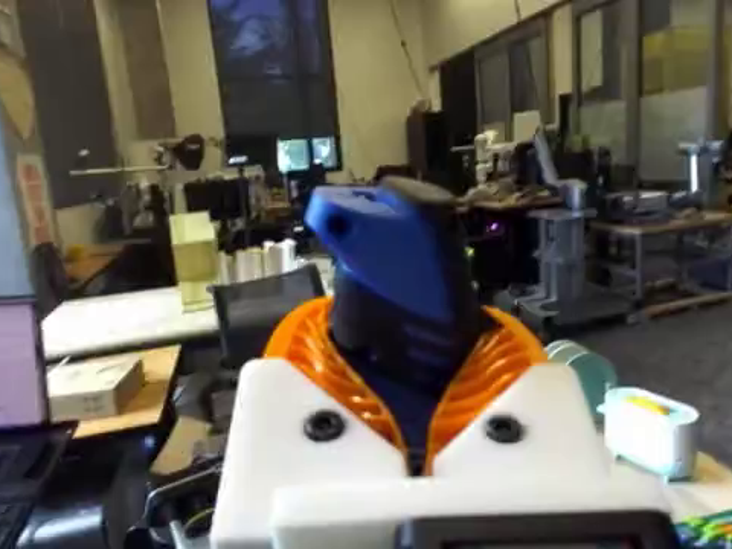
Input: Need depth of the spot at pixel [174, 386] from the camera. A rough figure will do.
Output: 1.7 m
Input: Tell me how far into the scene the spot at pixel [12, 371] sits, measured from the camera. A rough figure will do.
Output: 1.1 m
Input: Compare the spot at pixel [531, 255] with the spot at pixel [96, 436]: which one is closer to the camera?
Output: the spot at pixel [96, 436]
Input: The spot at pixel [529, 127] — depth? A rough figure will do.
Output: 5.5 m
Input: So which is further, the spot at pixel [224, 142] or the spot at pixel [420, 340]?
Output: the spot at pixel [224, 142]
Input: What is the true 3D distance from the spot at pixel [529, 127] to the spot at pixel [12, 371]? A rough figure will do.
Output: 5.2 m
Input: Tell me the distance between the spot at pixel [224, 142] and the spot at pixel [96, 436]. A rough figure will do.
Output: 4.5 m
